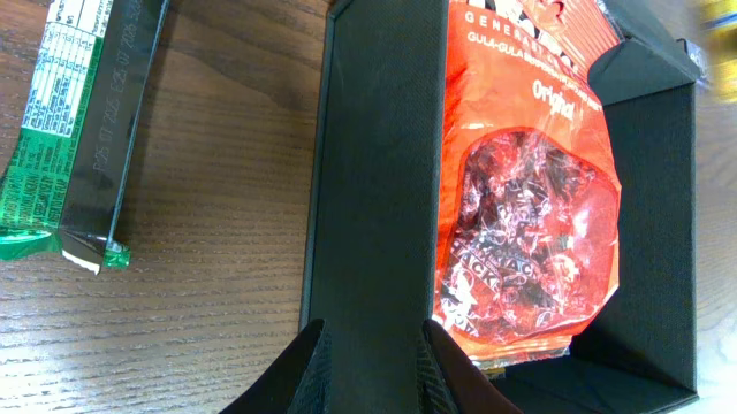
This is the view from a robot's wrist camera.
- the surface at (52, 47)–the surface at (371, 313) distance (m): 0.125
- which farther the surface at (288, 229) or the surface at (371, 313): surface at (288, 229)
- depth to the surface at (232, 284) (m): 0.153
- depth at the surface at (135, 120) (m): 0.123
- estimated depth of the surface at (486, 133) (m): 0.123
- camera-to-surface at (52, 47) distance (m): 0.108
